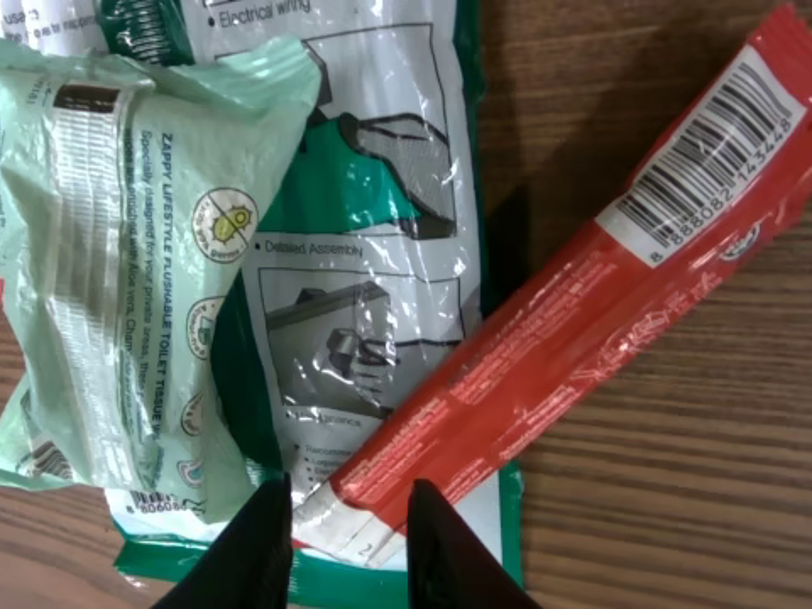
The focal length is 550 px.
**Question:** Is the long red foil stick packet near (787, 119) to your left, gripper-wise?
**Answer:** no

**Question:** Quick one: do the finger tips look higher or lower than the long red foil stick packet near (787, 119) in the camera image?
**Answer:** lower

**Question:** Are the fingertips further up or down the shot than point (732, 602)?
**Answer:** up

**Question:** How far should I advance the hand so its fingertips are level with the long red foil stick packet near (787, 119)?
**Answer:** about 0.017 m

